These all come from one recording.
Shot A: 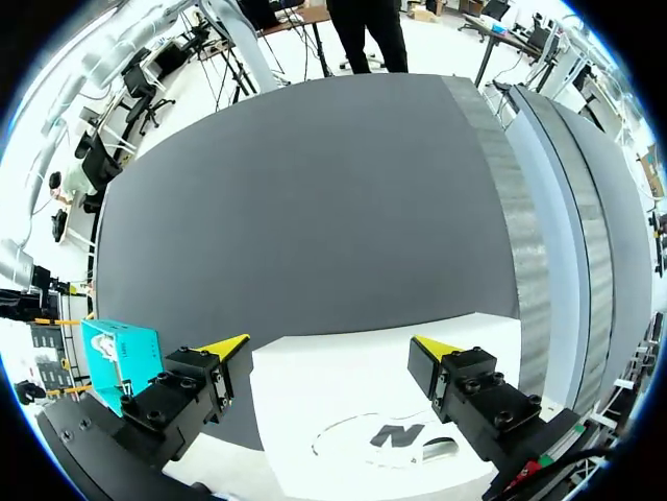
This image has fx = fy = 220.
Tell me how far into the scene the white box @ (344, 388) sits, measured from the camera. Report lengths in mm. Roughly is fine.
241 millimeters.
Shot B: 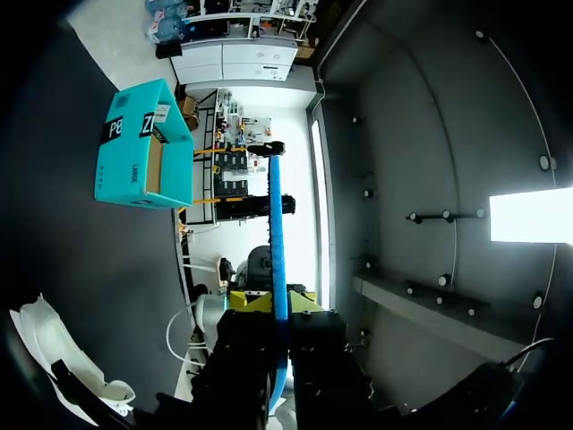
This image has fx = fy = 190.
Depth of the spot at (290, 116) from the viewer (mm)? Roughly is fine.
3447 millimeters.
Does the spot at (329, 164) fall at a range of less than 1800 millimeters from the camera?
No.
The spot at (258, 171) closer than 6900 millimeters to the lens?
Yes.
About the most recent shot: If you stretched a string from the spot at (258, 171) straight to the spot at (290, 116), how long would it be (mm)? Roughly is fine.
1419 millimeters.
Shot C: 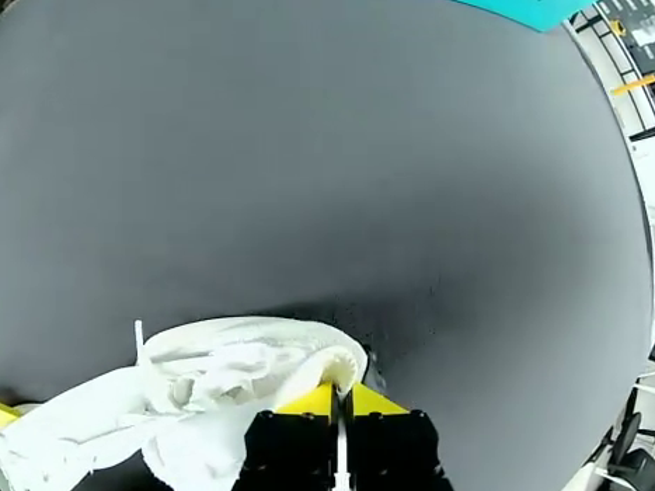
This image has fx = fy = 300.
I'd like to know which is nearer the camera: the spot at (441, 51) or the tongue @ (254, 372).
The tongue @ (254, 372).
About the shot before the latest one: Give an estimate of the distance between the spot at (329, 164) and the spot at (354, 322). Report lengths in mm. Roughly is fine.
3147 millimeters.
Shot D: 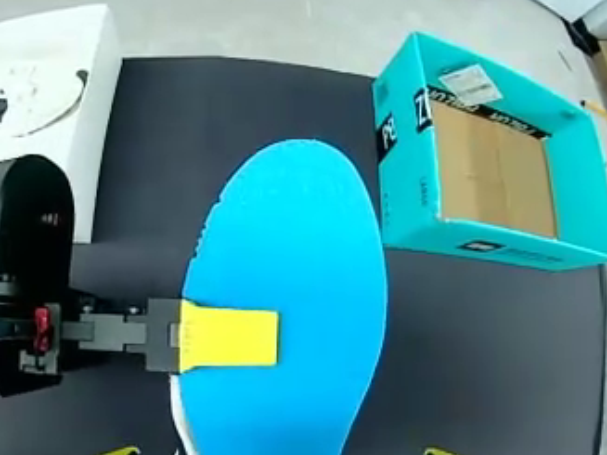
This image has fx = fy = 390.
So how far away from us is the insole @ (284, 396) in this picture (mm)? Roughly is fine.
149 millimeters.
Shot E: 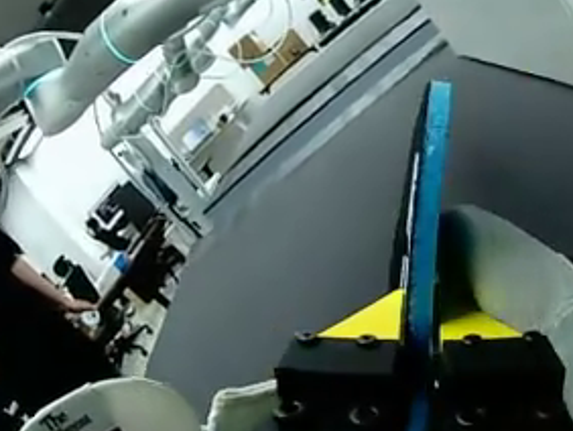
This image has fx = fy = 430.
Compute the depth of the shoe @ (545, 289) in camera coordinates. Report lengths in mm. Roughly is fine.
94 millimeters.
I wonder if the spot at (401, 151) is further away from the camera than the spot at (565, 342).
Yes.
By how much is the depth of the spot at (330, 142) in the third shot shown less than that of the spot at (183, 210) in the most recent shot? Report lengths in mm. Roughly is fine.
2006 millimeters.
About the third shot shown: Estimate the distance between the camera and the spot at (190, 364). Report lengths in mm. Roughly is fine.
117 millimeters.
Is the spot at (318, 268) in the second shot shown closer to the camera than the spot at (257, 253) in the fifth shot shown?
No.
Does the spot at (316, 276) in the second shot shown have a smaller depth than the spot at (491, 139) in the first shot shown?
No.
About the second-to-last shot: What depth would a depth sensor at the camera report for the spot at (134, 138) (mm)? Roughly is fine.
518 millimeters.
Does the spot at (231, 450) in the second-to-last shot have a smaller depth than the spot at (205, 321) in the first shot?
Yes.
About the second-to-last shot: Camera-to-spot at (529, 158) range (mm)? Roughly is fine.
688 millimeters.
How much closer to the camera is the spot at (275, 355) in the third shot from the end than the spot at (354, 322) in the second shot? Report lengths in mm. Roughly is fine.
3132 millimeters.
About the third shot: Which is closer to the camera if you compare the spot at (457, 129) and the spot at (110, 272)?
The spot at (110, 272).
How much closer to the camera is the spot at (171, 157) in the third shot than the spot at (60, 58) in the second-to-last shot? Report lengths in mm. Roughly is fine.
311 millimeters.
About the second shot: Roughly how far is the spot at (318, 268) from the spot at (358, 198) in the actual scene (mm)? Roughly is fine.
1517 millimeters.
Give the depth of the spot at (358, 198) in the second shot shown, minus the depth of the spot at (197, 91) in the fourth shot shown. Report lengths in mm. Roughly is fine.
2713 millimeters.
